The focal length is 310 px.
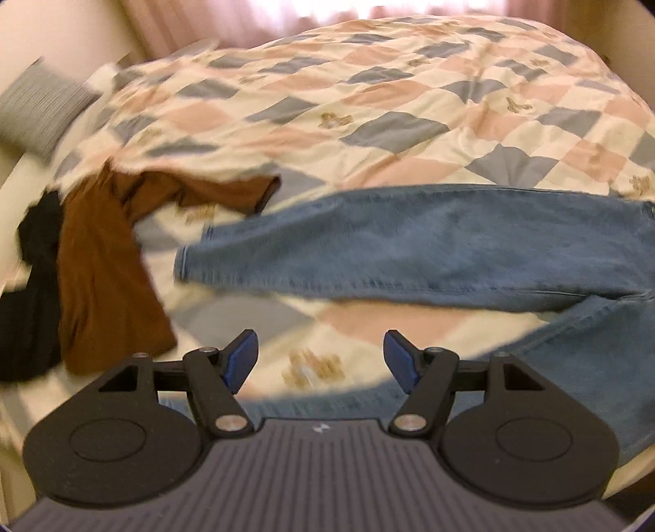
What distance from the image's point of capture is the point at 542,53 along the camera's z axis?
63.1cm

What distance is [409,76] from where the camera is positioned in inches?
24.52

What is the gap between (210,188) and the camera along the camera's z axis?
512 mm

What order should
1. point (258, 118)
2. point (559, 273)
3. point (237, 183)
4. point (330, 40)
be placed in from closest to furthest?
1. point (559, 273)
2. point (237, 183)
3. point (258, 118)
4. point (330, 40)

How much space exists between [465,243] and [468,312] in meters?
0.101

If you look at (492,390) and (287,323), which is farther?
(287,323)

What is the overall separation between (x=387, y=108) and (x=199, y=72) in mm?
629

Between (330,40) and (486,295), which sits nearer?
(486,295)

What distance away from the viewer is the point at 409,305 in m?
0.364

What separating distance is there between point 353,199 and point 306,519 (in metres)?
0.441

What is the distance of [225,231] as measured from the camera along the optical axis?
47.7cm

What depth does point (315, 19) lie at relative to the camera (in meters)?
1.290

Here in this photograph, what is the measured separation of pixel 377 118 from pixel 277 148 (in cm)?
21.3

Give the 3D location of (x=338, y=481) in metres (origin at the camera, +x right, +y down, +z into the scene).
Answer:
(0.003, 0.040, 0.046)

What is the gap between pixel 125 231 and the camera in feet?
1.387

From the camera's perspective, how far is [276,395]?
34.0 centimetres

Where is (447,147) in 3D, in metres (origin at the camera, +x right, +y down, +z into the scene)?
(0.218, -0.207, 0.478)
